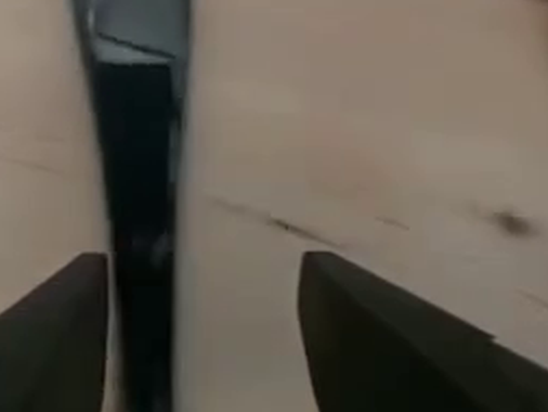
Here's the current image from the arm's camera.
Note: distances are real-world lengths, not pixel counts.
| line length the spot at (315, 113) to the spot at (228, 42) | 20 mm |
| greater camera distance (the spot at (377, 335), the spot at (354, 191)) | the spot at (354, 191) |
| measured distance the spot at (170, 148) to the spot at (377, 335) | 50 mm |
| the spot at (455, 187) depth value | 135 mm |
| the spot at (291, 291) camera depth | 128 mm |
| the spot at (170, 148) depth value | 117 mm |
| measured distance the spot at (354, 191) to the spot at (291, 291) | 21 mm |
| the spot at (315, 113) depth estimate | 126 mm |
